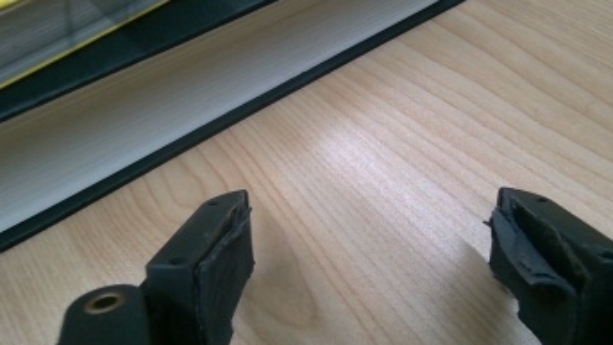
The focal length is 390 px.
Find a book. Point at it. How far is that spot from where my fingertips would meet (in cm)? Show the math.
Where the fingertips would meet: pixel (371, 208), depth: about 11.2 cm
Book: pixel (50, 156), depth: about 10.8 cm
Ahead = object depth - fingertip depth = 10.8 - 11.2 = -0.4 cm
Right of the fingertips: about -9.0 cm
Down from the fingertips: about -1.5 cm
Straight-line distance = sqrt(ahead^2 + right^2 + down^2) = sqrt((-0.4)^2 + (-9.0)^2 + (-1.5)^2) = 9.1 cm
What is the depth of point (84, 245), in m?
0.113
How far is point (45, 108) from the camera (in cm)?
9.5
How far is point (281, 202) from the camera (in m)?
0.119
